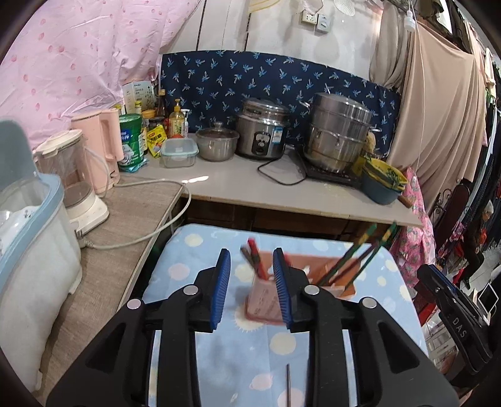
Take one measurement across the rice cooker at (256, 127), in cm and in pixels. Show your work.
True size ≈ 22.4 cm
Endpoints: (236, 125), (286, 132)
Apparent size = √((286 - 236)² + (132 - 125)²) = 50 px
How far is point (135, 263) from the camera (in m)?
0.317
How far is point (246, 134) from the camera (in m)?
0.802
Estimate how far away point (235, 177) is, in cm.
71.1
